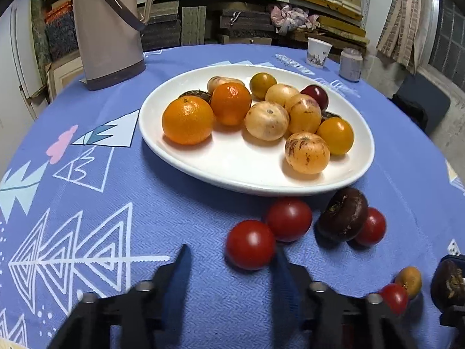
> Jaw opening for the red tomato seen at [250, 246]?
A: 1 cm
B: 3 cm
B
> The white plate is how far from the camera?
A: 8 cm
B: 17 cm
B
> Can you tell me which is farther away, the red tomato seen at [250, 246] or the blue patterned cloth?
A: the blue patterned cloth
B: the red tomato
A
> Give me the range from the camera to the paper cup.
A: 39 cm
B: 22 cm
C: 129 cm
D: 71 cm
A
